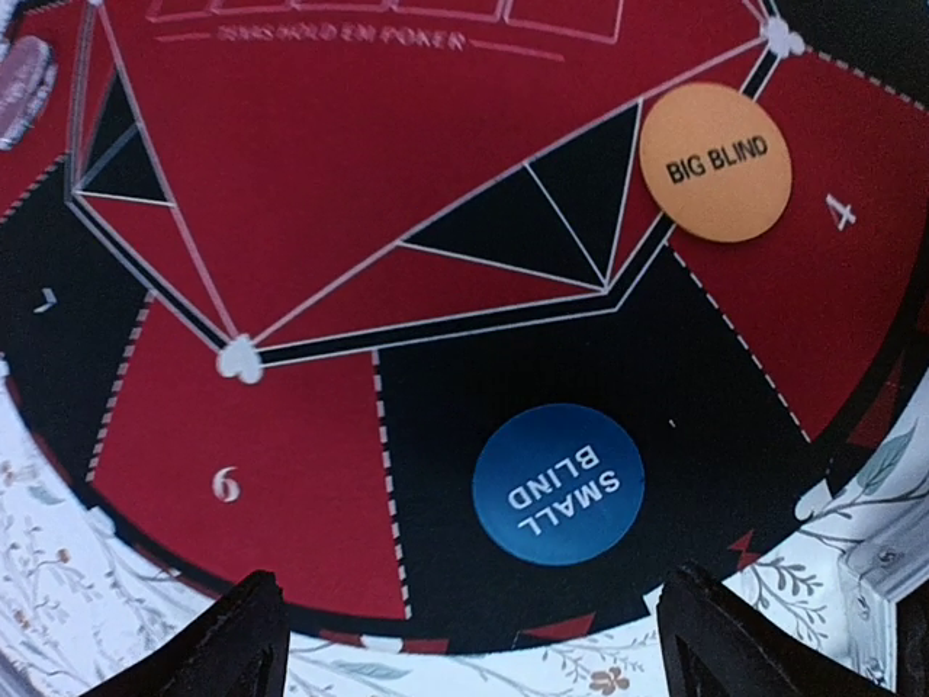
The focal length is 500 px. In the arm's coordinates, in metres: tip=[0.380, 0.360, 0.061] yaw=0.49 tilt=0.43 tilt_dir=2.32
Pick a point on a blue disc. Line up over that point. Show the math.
Blue disc: pixel (559, 475)
Spot straight below the gripper: (489, 524)
Gap right in the image ≈ 0.020 m
Gap up in the image ≈ 0.016 m
Image right, in the arm's axes = (cos(yaw), sin(yaw)) = (cos(0.49), sin(0.49)) = (0.882, 0.471)
Image up, in the arm's axes = (-sin(yaw), cos(yaw)) = (-0.471, 0.882)
Move = gap right × image right + gap up × image up = 0.020 × (0.882, 0.471) + 0.016 × (-0.471, 0.882) = (0.010, 0.024) m
Goal = tip + move = (0.380, 0.360) + (0.010, 0.024) = (0.390, 0.384) m
Length of the move = √(0.010² + 0.024²) = 0.026 m
Lined up before moving (within 0.02 m)? 0.026 ≥ 0.02, so no
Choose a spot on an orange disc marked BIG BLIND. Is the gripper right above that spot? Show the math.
Orange disc marked BIG BLIND: pixel (714, 156)
Spot straight below the gripper: (489, 524)
Gap right in the image ≈ 0.068 m
Gap up in the image ≈ 0.106 m
Image right, in the arm's axes = (cos(yaw), sin(yaw)) = (cos(0.49), sin(0.49)) = (0.882, 0.471)
Image up, in the arm's axes = (-sin(yaw), cos(yaw)) = (-0.471, 0.882)
Move = gap right × image right + gap up × image up = 0.068 × (0.882, 0.471) + 0.106 × (-0.471, 0.882) = (0.010, 0.126) m
Goal = tip + move = (0.380, 0.360) + (0.010, 0.126) = (0.390, 0.486) m
Length of the move = √(0.010² + 0.126²) = 0.126 m
Lined up (within 0.02 m)? 0.126 ≥ 0.02, so no
